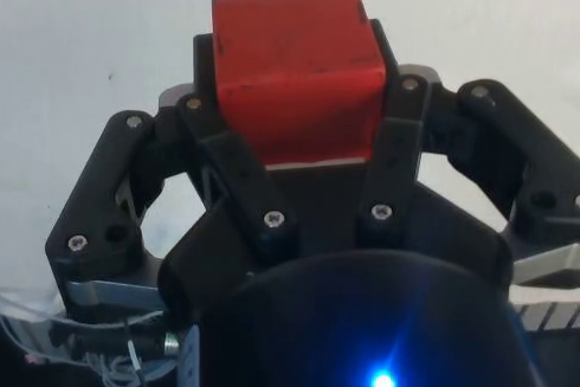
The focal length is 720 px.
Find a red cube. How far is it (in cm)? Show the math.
Location: (296, 71)
Edges: (216, 83), (386, 70)
Size in the image = √((386 − 216)² + (83 − 70)²) = 170 px
Actual size ≈ 4.1 cm
Depth = focal length × actual size / size in the image = 720 × 4.1 / 170 = 17.4 cm
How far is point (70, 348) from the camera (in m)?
1.028
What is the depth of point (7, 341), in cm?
109.2
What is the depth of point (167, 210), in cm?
80.0
